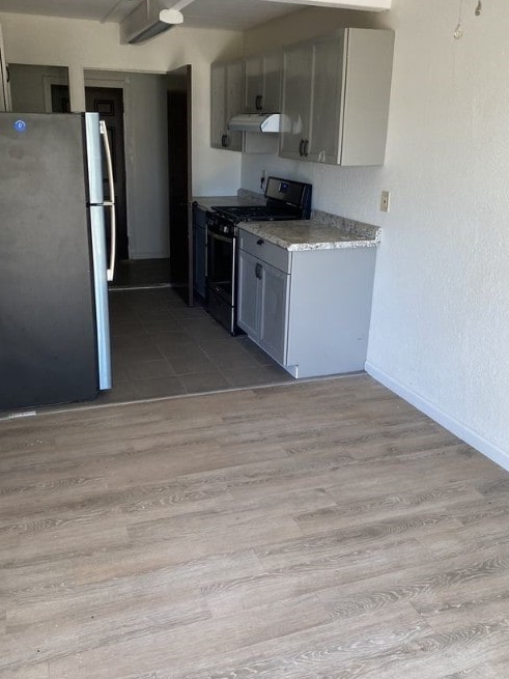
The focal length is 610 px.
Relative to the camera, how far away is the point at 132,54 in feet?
18.0

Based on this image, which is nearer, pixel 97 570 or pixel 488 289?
pixel 97 570

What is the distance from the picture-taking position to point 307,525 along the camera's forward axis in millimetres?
2580

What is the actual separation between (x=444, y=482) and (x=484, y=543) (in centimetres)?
45

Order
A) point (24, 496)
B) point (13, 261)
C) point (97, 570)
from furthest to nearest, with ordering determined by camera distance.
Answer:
point (13, 261) > point (24, 496) > point (97, 570)

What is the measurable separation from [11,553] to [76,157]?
76.2 inches

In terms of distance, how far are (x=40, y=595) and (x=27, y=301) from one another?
1.68 m

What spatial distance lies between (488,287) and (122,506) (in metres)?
2.01

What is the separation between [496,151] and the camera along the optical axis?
288 cm

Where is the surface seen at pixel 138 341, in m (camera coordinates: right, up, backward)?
(-0.88, -0.01, -4.64)

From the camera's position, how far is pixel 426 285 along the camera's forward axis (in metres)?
3.49

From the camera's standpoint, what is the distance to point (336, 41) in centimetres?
354

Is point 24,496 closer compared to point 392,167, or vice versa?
point 24,496

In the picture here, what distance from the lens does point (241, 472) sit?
2.96 metres

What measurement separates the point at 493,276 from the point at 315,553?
1.57 m

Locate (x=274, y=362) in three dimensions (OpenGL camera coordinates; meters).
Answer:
(0.14, -0.16, -4.31)

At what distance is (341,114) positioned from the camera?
11.7ft

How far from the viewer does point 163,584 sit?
7.29 feet

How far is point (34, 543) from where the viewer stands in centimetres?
241

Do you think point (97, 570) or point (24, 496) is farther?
point (24, 496)

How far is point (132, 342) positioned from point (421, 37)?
2.80 m

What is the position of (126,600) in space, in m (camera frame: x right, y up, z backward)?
(-0.44, -0.90, -2.14)

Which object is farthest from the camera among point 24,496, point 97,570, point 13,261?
point 13,261
